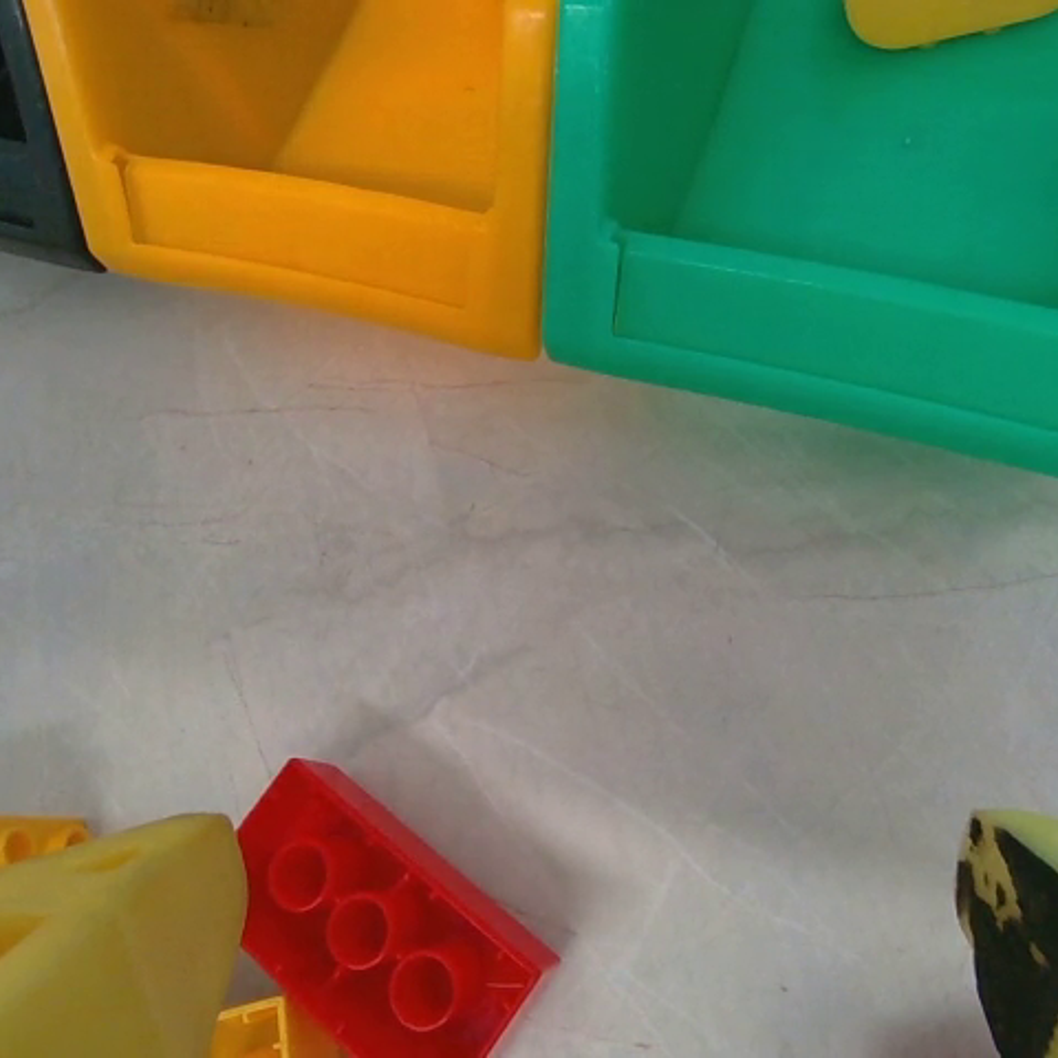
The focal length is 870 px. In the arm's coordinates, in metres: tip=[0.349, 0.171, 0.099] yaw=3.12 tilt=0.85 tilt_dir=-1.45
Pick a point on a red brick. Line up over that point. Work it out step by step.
Red brick: at (393, 929)
Where the gripper would land: (668, 866)
Gap right in the picture ≈ -0.049 m
Gap up in the picture ≈ -0.011 m
Picture right, in the arm's axes = (cos(yaw), sin(yaw)) = (cos(3.12), sin(3.12)) = (-1.000, 0.022)
Picture up, in the arm's axes = (-sin(yaw), cos(yaw)) = (-0.022, -1.000)
Move = gap right · picture right + gap up · picture up = -0.049 · (-1.000, 0.022) + (-0.011) · (-0.022, -1.000) = (0.049, 0.010) m
Goal = tip + move = (0.349, 0.171) + (0.049, 0.010) = (0.398, 0.181) m
Length of the move = √(0.049² + 0.010²) = 0.050 m
Lined up before moving (within 0.02 m)? 0.050 ≥ 0.02, so no
